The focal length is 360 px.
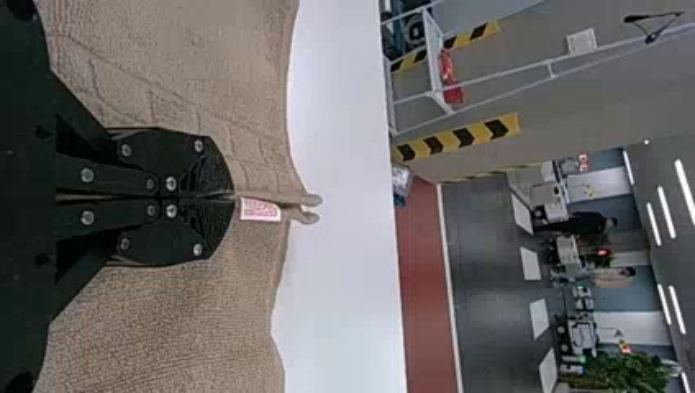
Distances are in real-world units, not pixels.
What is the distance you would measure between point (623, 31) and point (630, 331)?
12011 millimetres

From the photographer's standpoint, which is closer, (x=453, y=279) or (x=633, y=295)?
(x=453, y=279)

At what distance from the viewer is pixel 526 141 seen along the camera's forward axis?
83.75 inches

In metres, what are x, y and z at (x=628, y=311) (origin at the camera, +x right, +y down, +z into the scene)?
(8.197, 3.481, 10.479)

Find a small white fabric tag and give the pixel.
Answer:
(261, 210)

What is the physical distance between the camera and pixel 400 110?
2337mm

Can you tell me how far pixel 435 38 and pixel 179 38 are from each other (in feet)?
6.78

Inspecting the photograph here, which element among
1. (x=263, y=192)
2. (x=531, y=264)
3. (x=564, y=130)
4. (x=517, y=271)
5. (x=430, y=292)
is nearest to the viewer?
(x=263, y=192)

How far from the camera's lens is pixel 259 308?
0.25m

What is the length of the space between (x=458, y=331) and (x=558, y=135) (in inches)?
72.31

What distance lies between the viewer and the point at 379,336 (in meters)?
0.39

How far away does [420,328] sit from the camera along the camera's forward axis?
8.183 feet

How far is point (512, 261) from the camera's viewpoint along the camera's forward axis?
5.29 m

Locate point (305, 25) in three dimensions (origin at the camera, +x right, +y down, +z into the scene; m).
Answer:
(-0.051, -0.184, 0.384)

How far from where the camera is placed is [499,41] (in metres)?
2.08

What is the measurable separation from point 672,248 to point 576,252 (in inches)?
79.31

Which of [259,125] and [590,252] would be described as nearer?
[259,125]

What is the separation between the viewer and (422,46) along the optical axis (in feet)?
7.75
